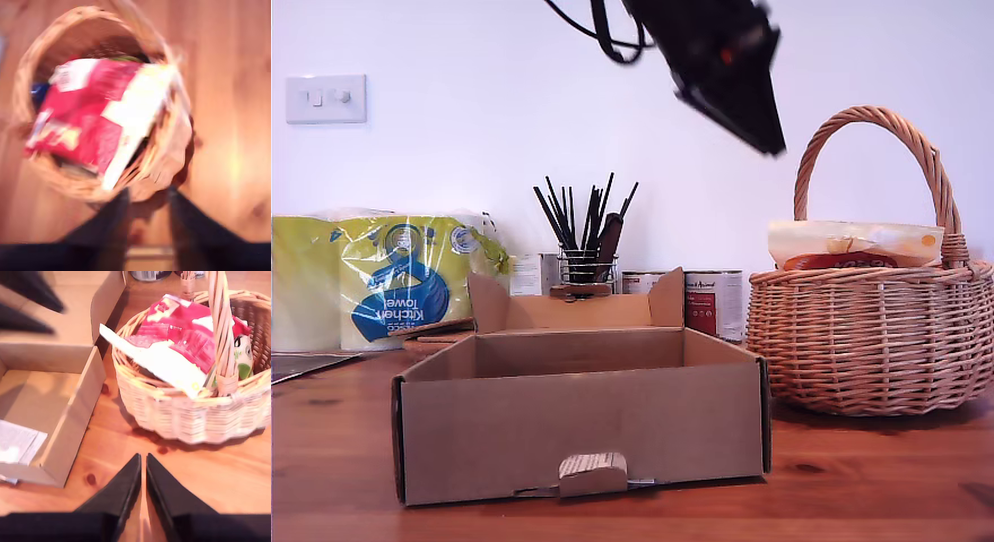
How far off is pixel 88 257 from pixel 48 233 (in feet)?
1.14

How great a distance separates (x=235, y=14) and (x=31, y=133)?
1.026ft

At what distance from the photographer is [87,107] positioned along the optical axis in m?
0.25

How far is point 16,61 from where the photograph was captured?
1.643 ft

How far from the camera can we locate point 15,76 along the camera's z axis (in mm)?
489

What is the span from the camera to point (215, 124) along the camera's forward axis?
1.085 feet

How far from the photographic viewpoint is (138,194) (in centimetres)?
24.2

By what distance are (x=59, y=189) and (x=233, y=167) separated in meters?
0.20

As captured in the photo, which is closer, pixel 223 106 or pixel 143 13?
pixel 223 106

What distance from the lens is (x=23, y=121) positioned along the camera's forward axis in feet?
0.96

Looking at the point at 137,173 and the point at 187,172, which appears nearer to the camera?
the point at 137,173

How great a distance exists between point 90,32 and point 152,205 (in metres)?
0.23

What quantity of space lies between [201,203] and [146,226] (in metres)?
0.08

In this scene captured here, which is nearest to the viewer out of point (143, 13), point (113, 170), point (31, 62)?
point (113, 170)

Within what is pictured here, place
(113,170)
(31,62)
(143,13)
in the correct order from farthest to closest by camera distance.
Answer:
1. (143,13)
2. (31,62)
3. (113,170)

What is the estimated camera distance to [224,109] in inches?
13.03

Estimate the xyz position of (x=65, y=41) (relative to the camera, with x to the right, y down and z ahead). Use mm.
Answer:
(-87, -117, 322)

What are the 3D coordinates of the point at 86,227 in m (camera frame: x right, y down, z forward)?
(-0.017, 0.032, 0.090)

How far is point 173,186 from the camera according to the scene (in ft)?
1.08

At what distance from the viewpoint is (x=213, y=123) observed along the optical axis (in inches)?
13.06

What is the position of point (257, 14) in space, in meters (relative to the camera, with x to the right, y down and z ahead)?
(0.166, -0.164, 0.347)

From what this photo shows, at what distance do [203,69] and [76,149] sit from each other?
0.712 feet
